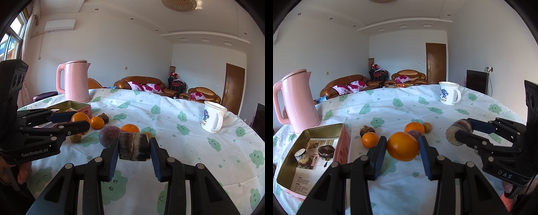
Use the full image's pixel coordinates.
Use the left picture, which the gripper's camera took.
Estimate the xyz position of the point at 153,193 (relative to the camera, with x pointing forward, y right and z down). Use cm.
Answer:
(11.3, 3.0, 11.6)

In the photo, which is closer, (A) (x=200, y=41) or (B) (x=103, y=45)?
(B) (x=103, y=45)

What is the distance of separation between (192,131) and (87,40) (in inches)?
113.12

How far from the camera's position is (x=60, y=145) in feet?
0.284

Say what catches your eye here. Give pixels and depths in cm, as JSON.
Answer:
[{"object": "dark cut stalk chunk", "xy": [134, 147], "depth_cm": 10.8}]

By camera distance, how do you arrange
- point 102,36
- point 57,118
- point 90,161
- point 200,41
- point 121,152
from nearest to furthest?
point 90,161 → point 121,152 → point 57,118 → point 102,36 → point 200,41

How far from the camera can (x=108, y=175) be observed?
0.065 meters

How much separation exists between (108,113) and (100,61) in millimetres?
2541

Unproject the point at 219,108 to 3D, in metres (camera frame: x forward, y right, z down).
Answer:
(0.251, 0.290, -0.019)

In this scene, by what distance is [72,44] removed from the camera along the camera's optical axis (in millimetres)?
1721

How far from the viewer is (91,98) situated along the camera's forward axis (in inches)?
21.63

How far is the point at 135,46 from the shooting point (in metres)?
2.801

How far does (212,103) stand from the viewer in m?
0.302

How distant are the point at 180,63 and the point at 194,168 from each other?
4.871 metres

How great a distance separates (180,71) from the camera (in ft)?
12.806

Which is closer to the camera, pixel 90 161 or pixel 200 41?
pixel 90 161

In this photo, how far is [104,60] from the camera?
7.899 ft

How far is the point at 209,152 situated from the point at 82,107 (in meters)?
0.431
